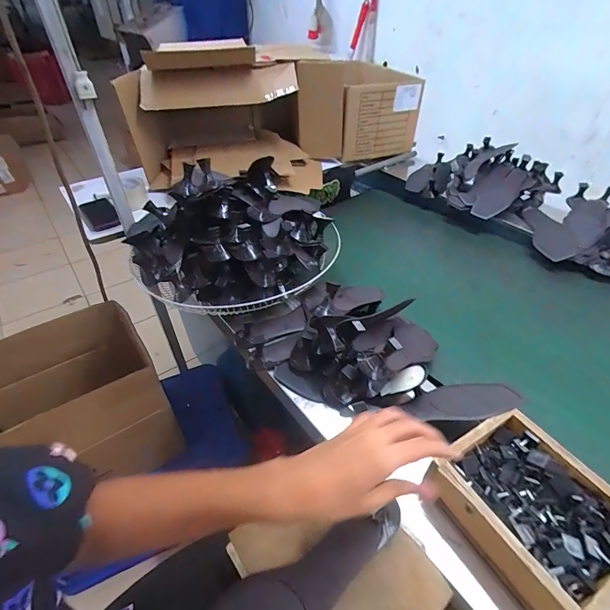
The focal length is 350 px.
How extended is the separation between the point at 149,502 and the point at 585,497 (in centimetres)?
46.3

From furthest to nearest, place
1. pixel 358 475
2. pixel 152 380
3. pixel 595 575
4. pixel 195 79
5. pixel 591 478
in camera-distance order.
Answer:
pixel 195 79
pixel 152 380
pixel 591 478
pixel 595 575
pixel 358 475

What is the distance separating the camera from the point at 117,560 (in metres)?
0.340

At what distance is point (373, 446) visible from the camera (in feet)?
1.031

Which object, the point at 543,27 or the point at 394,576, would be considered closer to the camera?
the point at 394,576

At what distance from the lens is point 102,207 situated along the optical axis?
105.0 cm

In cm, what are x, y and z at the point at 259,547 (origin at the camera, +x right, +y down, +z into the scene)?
(-4.8, 25.9, 37.8)

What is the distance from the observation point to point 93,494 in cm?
35.1

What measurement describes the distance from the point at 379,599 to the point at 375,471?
5.77 inches

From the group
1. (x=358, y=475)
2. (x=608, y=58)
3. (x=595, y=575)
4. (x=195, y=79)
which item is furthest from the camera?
(x=608, y=58)

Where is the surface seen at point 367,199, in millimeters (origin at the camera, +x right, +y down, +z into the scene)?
(204, -347, 1164)

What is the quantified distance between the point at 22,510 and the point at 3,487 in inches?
0.92

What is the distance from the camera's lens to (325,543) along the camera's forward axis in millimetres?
370

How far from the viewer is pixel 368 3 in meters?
1.994

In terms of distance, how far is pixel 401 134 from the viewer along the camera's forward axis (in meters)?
1.223

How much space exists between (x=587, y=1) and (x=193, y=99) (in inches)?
62.85

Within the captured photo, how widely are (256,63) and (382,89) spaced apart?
39.2 cm

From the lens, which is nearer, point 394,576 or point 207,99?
point 394,576

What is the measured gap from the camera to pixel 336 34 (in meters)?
2.360

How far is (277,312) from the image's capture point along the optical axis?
27.22 inches

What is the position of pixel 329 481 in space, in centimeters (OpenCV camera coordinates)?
(2.0, 14.9, 29.9)

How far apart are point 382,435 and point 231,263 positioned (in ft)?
1.466

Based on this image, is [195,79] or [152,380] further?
[195,79]
